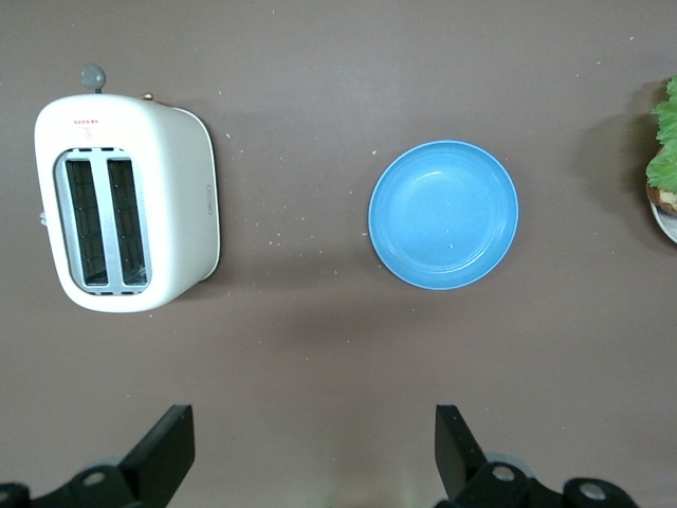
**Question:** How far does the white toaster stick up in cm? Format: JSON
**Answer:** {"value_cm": 16.8}

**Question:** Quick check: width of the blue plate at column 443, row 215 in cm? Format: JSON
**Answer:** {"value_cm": 19.7}

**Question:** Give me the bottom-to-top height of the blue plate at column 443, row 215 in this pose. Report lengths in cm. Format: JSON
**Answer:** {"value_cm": 1.9}

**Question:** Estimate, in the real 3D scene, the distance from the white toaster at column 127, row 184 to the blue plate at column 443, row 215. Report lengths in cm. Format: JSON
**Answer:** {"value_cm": 38.9}

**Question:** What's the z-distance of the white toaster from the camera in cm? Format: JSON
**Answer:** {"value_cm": 43.9}

